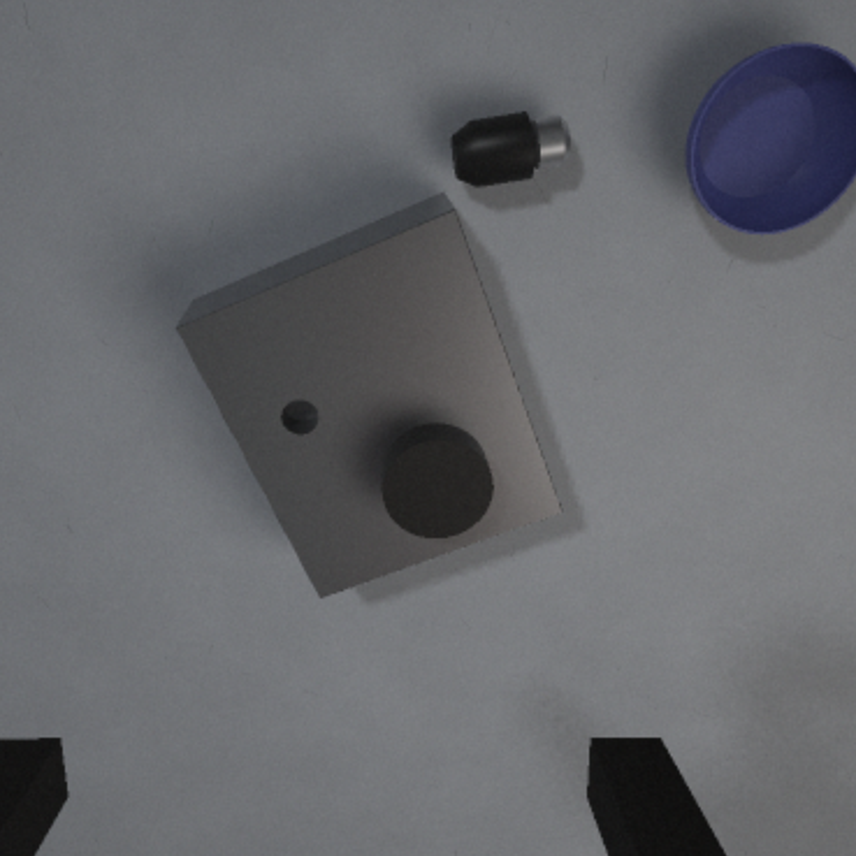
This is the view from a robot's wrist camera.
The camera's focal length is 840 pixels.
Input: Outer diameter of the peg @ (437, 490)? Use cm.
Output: 4.2 cm.
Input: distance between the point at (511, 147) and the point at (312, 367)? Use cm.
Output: 10.5 cm.
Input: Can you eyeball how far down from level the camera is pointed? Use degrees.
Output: 66 deg.
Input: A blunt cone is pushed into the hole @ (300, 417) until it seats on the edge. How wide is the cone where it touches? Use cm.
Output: 1.4 cm.
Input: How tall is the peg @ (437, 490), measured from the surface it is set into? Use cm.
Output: 1.6 cm.
